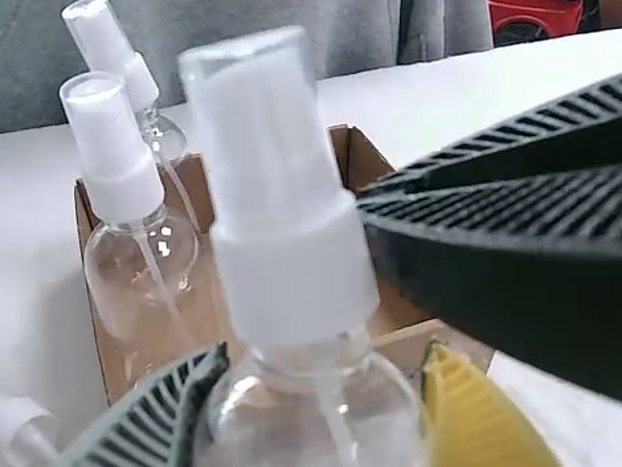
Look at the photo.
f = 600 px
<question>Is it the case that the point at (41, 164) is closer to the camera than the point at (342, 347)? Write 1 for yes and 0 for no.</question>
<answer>0</answer>
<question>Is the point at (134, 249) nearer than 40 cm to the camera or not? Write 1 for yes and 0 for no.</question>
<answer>1</answer>
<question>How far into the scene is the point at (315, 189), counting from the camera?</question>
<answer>9.3 cm</answer>
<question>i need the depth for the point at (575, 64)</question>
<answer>53.9 cm</answer>
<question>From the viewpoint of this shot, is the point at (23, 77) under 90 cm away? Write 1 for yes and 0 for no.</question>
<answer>1</answer>
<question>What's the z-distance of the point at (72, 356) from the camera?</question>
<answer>30.0 cm</answer>
